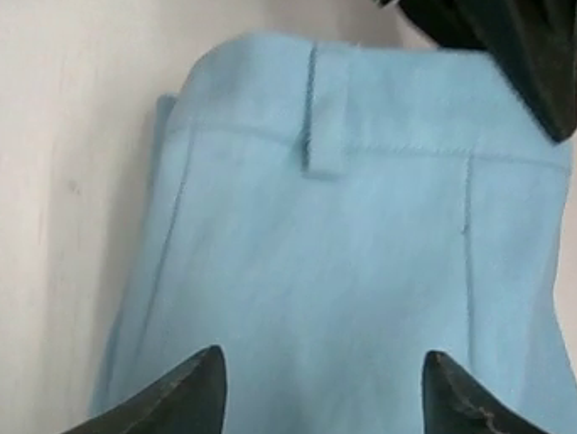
Of the trousers at 350,301 and point 164,401, which sits deeper in the scene?
the trousers at 350,301

am i right that point 37,110 is further from camera than point 358,110
True or false?
true

How far off is point 393,375 from whoever took this picture?
~8.5 inches

Estimate depth: point 115,174.
~10.7 inches

Depth reading at point 162,296?
~8.2 inches

